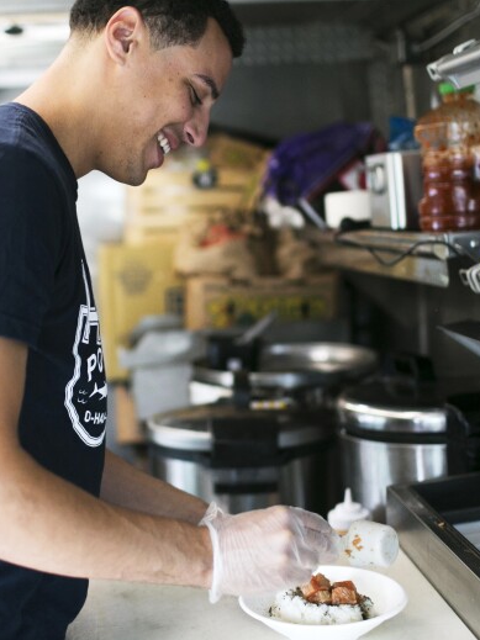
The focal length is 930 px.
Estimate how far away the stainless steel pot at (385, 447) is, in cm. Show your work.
Edge pixels: (381, 376), (381, 518)
Physical size: about 35.5 cm
Size in pixels = 518 - 376 = 142 px
Depth = focal length * physical size / size in pixels = 930 * 35.5 / 142 = 232.5 cm
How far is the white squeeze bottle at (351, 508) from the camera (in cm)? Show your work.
Edge pixels: (331, 527), (359, 502)
Physical size: about 8.2 cm
Size in pixels = sqrt((359 - 331)^2 + (527 - 502)^2) = 38 px
Depth = focal length * physical size / size in pixels = 930 * 8.2 / 38 = 200.7 cm
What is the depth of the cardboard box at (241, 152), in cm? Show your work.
Edge pixels: (204, 144), (265, 164)
Physical size: about 31.4 cm
Size in pixels = sqrt((265 - 204)^2 + (164 - 144)^2) = 64 px
Depth = focal length * physical size / size in pixels = 930 * 31.4 / 64 = 456.3 cm
